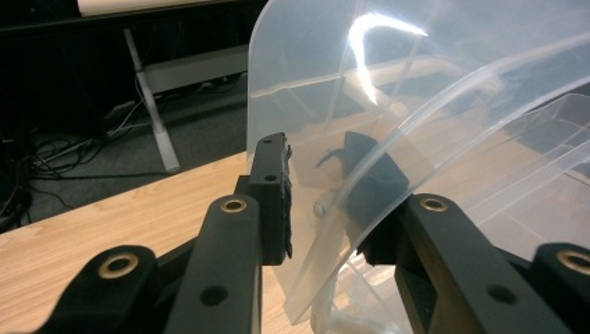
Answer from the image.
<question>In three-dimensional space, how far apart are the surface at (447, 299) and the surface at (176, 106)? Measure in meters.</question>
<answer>~2.112 meters</answer>
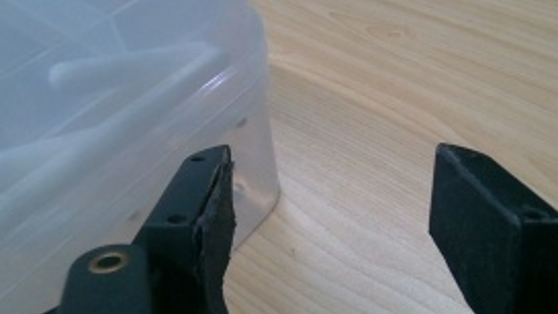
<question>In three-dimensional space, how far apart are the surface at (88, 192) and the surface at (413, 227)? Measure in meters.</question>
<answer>~0.170 meters</answer>
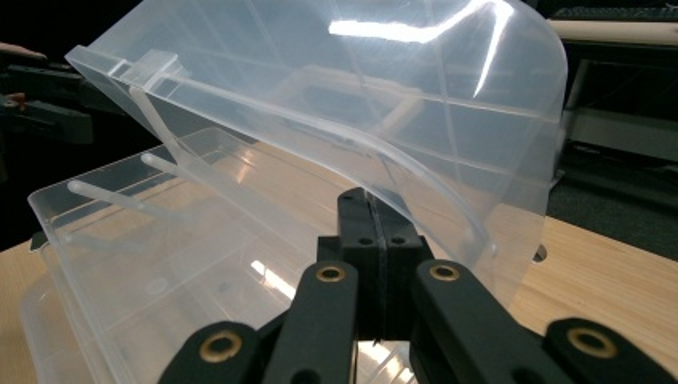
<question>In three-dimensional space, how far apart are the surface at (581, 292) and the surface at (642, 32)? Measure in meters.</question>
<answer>~0.840 meters</answer>
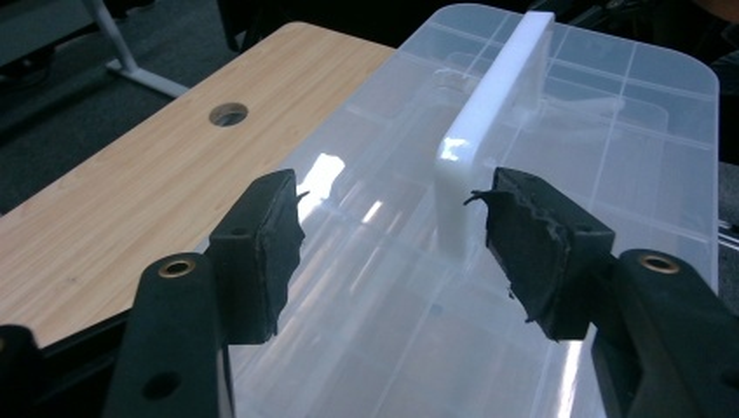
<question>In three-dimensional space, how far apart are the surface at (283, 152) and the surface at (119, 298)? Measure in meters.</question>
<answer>~0.219 meters</answer>
